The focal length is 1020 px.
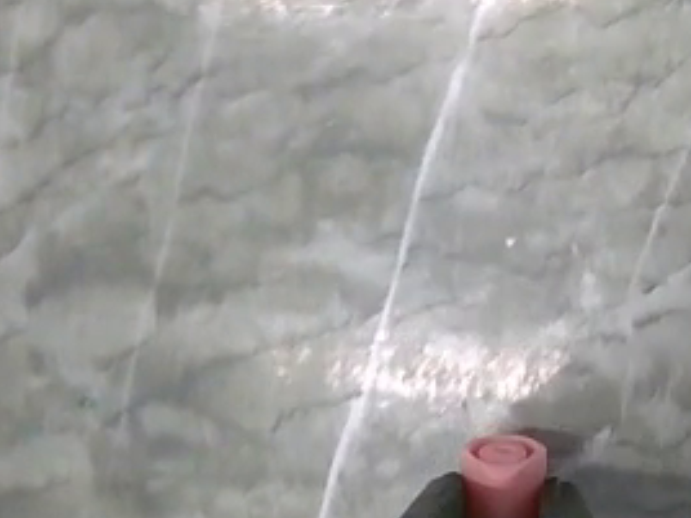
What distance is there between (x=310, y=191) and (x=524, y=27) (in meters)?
0.041

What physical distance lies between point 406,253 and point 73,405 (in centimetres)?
7.3

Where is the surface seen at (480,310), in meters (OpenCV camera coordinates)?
(0.020, 0.008, 0.150)

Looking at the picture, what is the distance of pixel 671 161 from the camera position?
13.3cm

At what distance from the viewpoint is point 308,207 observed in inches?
6.34

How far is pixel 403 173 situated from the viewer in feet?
0.500

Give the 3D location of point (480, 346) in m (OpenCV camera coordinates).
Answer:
(0.020, 0.013, 0.151)

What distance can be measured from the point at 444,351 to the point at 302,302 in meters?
0.025

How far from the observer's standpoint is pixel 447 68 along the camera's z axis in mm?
147

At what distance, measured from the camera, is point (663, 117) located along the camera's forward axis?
13.3 cm

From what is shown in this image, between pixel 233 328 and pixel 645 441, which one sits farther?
pixel 233 328

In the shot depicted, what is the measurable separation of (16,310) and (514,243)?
0.094m

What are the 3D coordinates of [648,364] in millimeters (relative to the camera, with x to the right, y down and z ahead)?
(43, 15, 139)

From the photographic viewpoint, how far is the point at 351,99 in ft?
0.507

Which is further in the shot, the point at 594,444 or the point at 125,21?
the point at 125,21

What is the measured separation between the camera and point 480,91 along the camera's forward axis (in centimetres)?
14.5

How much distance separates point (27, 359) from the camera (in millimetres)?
194

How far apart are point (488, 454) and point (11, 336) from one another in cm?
9.6

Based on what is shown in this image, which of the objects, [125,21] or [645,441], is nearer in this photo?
[645,441]

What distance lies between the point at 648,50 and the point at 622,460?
58 millimetres

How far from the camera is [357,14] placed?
152 millimetres
